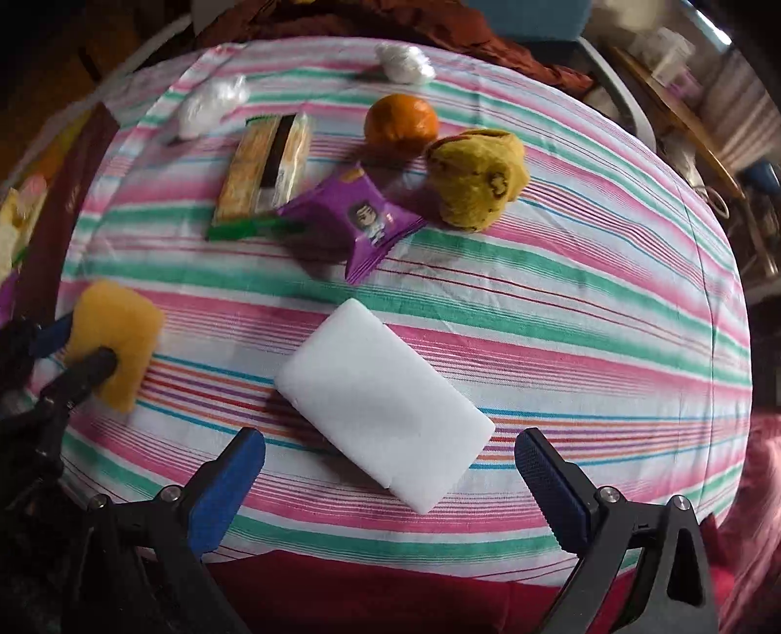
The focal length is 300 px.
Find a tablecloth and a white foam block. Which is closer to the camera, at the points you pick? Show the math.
Tablecloth: at (586, 317), depth: about 16.9 cm
White foam block: at (383, 405), depth: about 12.5 cm
Comparison: 12.5 < 16.9
Answer: white foam block
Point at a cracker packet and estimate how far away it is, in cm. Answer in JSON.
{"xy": [266, 166], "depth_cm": 14.7}
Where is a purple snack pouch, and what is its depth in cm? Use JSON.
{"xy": [357, 220], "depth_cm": 13.4}
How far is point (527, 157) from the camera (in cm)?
19.1
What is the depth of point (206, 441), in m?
0.13
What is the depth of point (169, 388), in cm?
13.5
